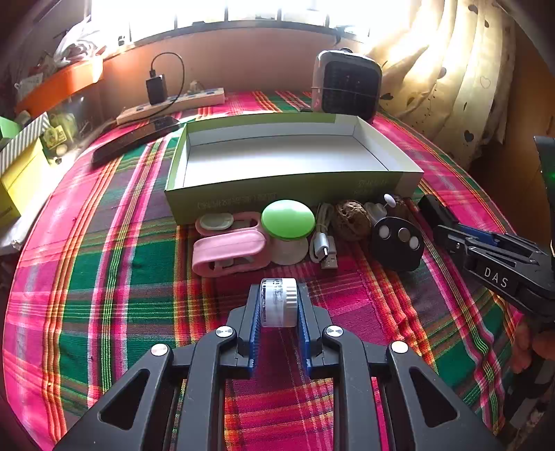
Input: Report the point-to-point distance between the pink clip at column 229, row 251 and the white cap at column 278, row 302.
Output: 4.3 centimetres
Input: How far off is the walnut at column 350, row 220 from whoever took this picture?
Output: 14.5 centimetres
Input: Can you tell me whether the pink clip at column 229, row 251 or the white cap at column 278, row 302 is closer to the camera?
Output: the white cap
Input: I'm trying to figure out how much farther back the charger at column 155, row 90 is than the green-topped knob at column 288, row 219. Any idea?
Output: 19.4 centimetres
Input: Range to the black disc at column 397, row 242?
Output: 13.9 centimetres
